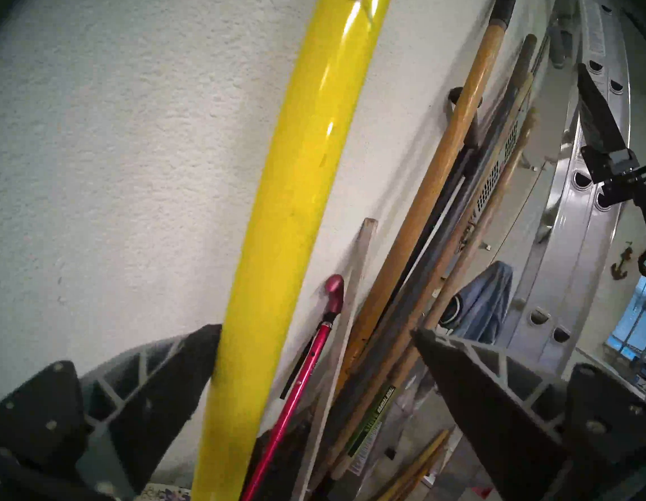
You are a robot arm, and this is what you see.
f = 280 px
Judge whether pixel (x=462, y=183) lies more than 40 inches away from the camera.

no

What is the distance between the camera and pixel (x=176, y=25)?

6 inches

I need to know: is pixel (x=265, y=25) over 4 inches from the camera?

yes

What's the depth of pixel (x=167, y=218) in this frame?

8 inches

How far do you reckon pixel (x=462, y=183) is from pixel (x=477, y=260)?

88 inches

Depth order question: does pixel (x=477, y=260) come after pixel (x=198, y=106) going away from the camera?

yes

